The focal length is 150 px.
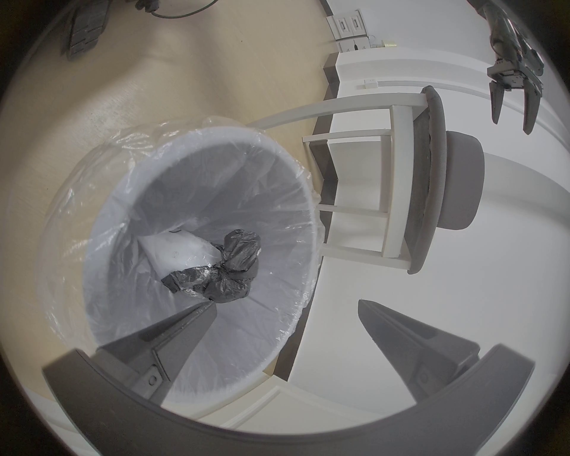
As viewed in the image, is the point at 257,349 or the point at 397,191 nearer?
the point at 257,349

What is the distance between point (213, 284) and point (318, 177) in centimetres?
82.2

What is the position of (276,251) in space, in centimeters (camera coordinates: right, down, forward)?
(-1.2, 3.4, 22.6)

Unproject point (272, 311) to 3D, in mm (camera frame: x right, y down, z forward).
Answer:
(-17, 117, 201)

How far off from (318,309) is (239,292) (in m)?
0.634

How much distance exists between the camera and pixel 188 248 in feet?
0.560

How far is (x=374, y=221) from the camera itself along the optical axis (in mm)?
723

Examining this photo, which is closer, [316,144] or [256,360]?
[256,360]

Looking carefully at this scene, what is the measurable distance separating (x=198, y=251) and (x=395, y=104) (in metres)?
0.391

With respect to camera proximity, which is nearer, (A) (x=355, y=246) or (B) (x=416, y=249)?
(B) (x=416, y=249)

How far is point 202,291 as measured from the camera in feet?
0.592

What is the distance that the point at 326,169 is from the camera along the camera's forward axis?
843 millimetres

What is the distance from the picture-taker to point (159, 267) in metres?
0.147

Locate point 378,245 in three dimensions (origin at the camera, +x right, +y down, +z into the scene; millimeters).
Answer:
(455, 81, 674)

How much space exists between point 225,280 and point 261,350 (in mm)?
95

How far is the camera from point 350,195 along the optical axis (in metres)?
0.818

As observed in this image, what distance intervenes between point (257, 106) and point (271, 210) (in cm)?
40.5

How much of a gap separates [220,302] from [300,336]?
2.234 ft

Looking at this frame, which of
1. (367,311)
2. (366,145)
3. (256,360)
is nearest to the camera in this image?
(367,311)

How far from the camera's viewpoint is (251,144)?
3.68 inches

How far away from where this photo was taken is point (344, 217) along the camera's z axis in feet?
2.653

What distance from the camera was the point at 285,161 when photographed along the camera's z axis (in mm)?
130

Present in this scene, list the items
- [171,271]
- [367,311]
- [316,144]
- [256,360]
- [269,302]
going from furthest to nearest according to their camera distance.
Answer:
[316,144] → [269,302] → [171,271] → [256,360] → [367,311]
